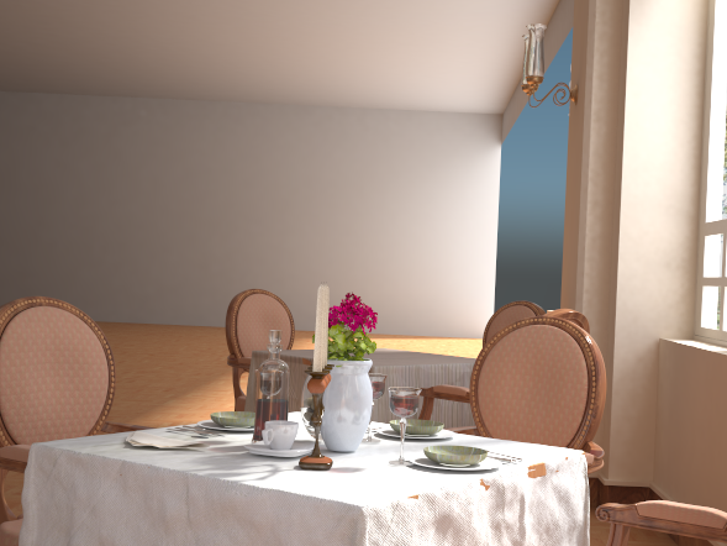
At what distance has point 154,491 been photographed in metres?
1.87

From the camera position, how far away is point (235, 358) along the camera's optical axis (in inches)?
202

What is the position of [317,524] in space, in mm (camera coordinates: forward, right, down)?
(1661, -69, 380)

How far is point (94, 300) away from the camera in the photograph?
64.8 feet

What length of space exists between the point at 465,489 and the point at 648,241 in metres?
3.20

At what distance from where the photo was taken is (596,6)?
16.4 ft

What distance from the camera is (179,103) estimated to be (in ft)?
64.6

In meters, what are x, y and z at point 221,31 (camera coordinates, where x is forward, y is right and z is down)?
(13.88, -1.77, -3.03)

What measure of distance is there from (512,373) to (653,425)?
2146 mm

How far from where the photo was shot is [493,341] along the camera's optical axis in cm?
297

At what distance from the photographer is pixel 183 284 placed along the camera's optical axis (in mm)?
19664

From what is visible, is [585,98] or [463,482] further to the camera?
[585,98]

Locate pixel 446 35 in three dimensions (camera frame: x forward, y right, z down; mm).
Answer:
(13354, 1013, -2903)

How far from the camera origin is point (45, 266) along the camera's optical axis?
19790mm

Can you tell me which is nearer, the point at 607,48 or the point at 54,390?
the point at 54,390

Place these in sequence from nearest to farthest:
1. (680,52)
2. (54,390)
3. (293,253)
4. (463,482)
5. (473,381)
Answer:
(463,482) < (54,390) < (473,381) < (680,52) < (293,253)

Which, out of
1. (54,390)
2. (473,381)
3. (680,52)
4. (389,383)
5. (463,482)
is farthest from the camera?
(680,52)

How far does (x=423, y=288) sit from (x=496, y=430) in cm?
1655

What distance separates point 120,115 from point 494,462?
18582 mm

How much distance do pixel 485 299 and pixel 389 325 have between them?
1.77 metres

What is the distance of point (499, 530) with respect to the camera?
1.94 metres

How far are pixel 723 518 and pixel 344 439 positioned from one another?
0.70 meters

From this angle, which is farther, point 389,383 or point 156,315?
point 156,315
